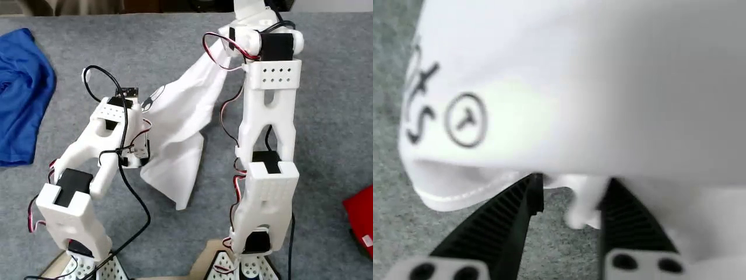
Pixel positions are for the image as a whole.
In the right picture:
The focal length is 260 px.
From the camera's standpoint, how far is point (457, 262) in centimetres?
7.6

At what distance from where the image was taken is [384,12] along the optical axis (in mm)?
91

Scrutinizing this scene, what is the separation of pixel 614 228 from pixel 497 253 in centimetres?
4.0

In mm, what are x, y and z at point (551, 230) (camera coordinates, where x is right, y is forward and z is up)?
(0, 152, -54)

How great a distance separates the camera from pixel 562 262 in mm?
168

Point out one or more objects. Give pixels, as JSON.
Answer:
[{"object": "white shirt", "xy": [582, 98]}]

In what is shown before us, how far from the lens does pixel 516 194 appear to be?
0.11 metres

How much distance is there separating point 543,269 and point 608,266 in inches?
4.36

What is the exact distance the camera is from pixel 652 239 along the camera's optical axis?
3.46 inches

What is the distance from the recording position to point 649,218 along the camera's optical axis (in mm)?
98

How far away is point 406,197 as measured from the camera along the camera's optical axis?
142mm

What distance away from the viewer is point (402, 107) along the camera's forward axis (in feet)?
0.36

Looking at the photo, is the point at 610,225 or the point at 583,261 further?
the point at 583,261

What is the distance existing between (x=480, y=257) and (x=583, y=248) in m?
0.09

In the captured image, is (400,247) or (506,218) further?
(400,247)

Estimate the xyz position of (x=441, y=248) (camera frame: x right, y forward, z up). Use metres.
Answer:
(-0.035, 0.084, -0.035)

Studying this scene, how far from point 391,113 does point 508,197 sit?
62 mm

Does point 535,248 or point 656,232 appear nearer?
point 656,232
